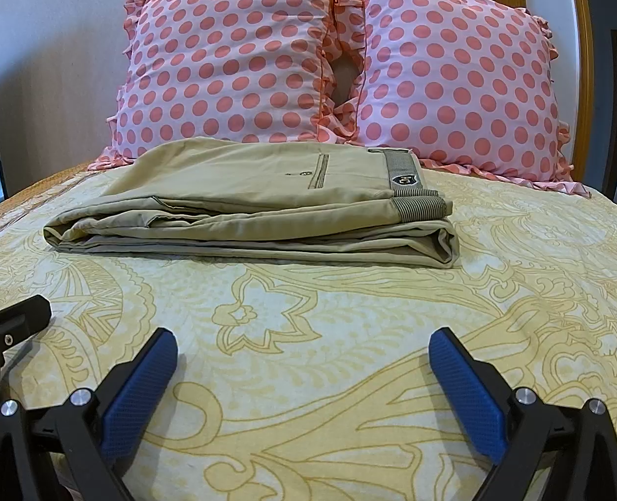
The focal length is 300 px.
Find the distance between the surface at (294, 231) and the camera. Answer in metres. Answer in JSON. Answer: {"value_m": 0.171}
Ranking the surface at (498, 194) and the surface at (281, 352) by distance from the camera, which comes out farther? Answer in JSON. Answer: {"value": "surface at (498, 194)"}
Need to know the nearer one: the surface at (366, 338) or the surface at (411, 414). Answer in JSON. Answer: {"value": "surface at (411, 414)"}
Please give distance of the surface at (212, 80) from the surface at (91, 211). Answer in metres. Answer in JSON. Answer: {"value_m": 0.365}
